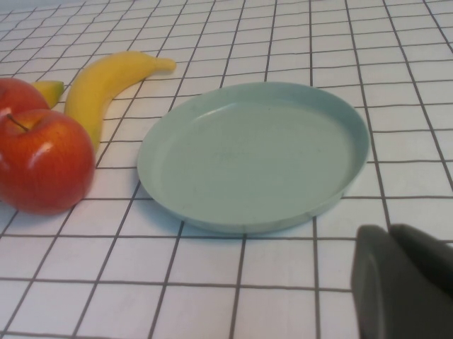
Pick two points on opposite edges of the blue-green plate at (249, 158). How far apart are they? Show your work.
Physical size ≈ 18.5 cm
Opposite edges: (138, 157), (367, 157)
Apparent size = 367 - 138 = 229 px
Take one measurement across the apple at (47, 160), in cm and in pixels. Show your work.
Physical size ≈ 8.0 cm
Opposite edges: (47, 109), (47, 214)
Apparent size = 214 - 109 = 105 px
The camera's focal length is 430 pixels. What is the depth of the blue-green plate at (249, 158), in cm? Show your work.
Depth = focal length × physical size / apparent size = 430 × 18.5 / 229 = 34.7 cm
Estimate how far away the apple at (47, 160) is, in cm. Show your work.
Depth = focal length × physical size / apparent size = 430 × 8.0 / 105 = 32.8 cm
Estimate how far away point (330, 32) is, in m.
0.542
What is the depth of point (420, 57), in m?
0.464
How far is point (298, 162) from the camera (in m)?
0.354
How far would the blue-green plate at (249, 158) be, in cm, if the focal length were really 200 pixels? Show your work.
Depth = focal length × physical size / apparent size = 200 × 18.5 / 229 = 16.2 cm
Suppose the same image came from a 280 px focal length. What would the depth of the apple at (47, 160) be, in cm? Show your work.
Depth = focal length × physical size / apparent size = 280 × 8.0 / 105 = 21.3 cm
